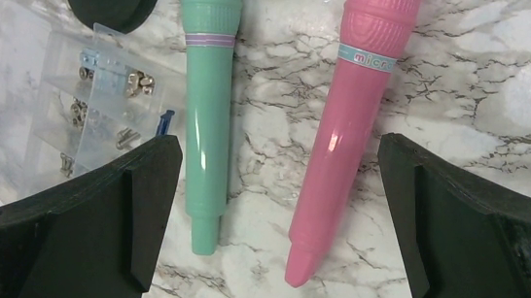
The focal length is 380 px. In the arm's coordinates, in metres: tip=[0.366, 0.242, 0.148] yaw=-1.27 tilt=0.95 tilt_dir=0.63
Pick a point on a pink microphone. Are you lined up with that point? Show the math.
Pink microphone: pixel (360, 101)
Spot straight below the gripper: (346, 126)
Gap right in the image ≈ 0.009 m
Gap up in the image ≈ 0.015 m
Image right, in the arm's axes = (cos(yaw), sin(yaw)) = (cos(-1.27), sin(-1.27)) = (0.296, -0.955)
Image up, in the arm's axes = (-sin(yaw), cos(yaw)) = (0.955, 0.296)
Move = gap right · image right + gap up · image up = 0.009 · (0.296, -0.955) + 0.015 · (0.955, 0.296) = (0.017, -0.004) m
New position = tip + move = (0.366, 0.242) + (0.017, -0.004) = (0.383, 0.238) m
Distance to move = √(0.017² + (-0.004)²) = 0.017 m
Lined up (within 0.02 m)? 0.017 < 0.02, so yes
